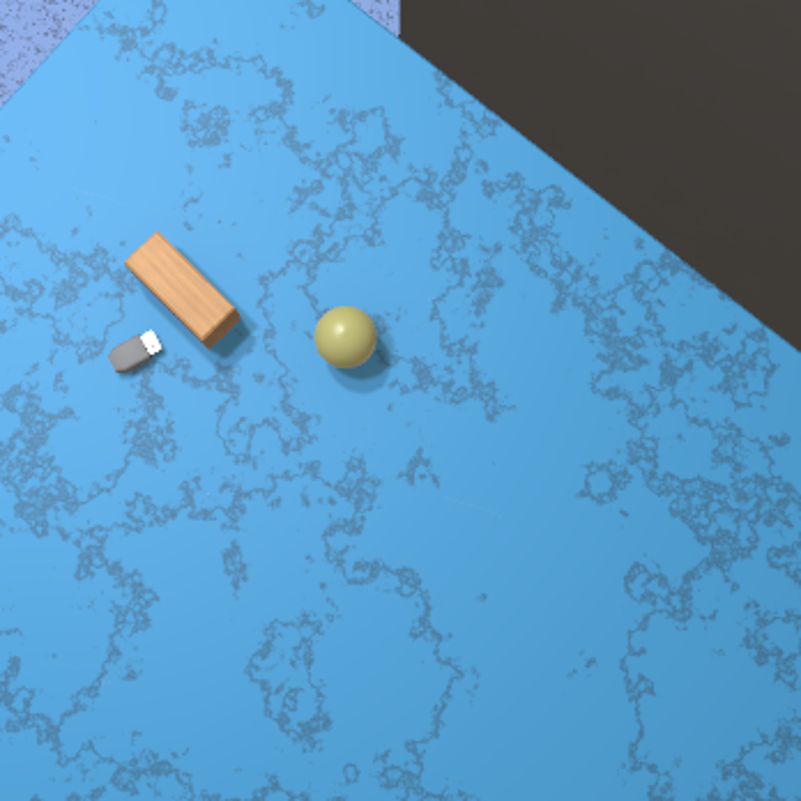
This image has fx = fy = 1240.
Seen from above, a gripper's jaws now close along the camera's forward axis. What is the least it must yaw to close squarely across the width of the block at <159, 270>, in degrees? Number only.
45
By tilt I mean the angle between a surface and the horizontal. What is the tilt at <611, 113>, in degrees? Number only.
90
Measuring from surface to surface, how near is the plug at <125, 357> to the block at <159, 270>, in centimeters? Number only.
1.7
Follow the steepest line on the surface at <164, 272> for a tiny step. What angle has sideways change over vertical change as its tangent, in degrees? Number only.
90
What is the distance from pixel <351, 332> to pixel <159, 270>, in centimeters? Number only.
12.9
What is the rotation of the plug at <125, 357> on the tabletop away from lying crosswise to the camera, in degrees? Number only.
29
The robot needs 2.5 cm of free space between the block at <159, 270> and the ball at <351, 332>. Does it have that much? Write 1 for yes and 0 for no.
1
